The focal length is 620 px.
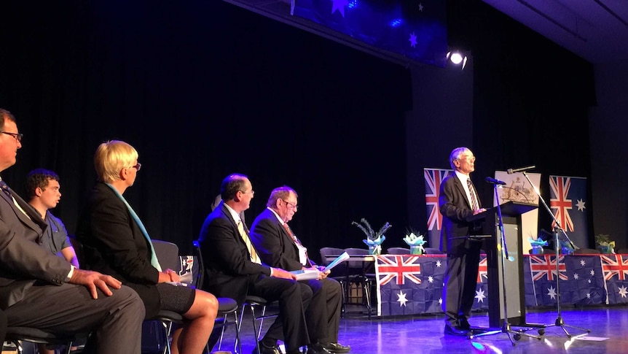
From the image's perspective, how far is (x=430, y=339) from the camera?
4.92 metres

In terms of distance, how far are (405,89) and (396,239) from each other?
9.18ft

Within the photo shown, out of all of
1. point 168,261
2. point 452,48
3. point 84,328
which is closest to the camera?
point 84,328

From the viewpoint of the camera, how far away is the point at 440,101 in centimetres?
1122

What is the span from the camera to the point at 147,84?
7.55 m

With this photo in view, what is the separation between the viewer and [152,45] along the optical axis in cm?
764

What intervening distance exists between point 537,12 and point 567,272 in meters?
4.78

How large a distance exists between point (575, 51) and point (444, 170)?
4.32 meters

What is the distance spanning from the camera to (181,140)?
25.9ft

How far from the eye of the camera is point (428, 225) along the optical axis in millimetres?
9469

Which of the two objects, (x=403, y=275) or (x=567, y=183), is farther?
(x=567, y=183)

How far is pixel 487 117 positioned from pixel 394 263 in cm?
490

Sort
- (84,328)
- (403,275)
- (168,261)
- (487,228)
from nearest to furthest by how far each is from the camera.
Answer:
(84,328)
(168,261)
(487,228)
(403,275)

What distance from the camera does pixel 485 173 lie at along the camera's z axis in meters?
10.8

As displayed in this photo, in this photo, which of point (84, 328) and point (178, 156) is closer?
point (84, 328)

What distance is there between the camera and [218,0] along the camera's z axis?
336 inches

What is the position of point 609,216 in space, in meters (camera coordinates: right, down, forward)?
(5.69, 0.76, 11.96)

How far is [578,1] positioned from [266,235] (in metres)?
8.03

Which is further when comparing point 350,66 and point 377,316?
point 350,66

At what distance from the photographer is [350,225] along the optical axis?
1016 cm

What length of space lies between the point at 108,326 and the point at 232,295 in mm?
1548

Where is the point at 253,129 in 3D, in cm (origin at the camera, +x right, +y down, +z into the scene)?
(-86, -67, 885)

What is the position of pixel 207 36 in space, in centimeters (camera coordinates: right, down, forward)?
(-142, -187, 832)
